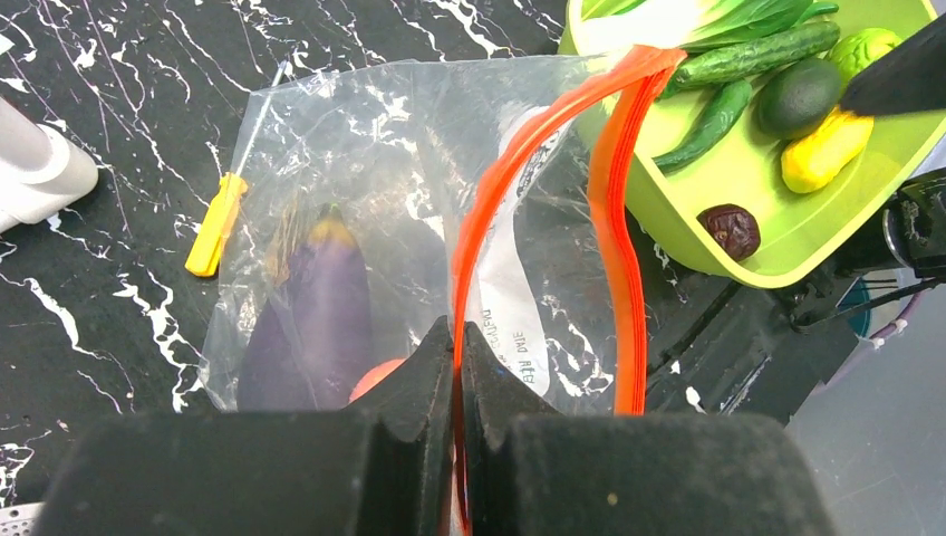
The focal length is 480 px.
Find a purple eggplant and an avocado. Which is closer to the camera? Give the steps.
Purple eggplant: at (319, 313), depth ≈ 31.9 cm
Avocado: at (798, 95), depth ≈ 41.6 cm
Compare the depths: 31.9 < 41.6
Answer: purple eggplant
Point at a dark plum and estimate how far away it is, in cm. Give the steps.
Location: (731, 228)
Edge pixels: (715, 207), (755, 252)
Apparent size = √((755 − 715)² + (252 − 207)²) = 60 px
Actual size ≈ 4.7 cm
Depth = focal length × actual size / apparent size = 480 × 4.7 / 60 = 37.6 cm
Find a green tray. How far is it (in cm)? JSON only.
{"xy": [715, 190], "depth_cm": 43.6}
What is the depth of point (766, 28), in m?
0.42
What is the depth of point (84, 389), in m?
0.29
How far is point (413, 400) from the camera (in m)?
0.08
